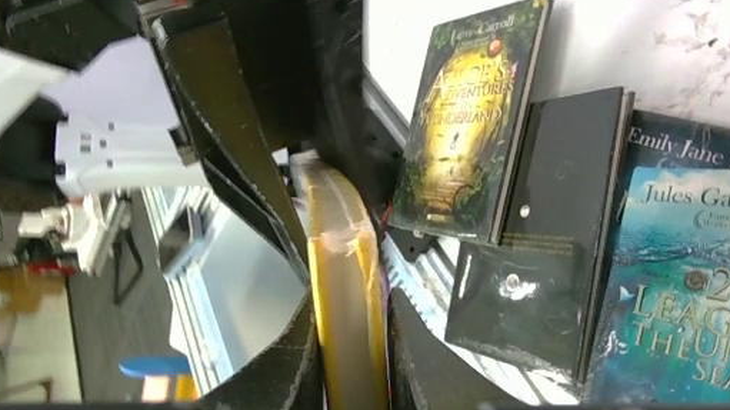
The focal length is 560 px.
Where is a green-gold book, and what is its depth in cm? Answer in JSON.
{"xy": [470, 119], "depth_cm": 51.1}
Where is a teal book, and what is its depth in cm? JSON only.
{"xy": [713, 306], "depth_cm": 31.5}
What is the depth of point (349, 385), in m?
0.10
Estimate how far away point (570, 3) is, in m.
0.48
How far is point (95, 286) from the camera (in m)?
4.28
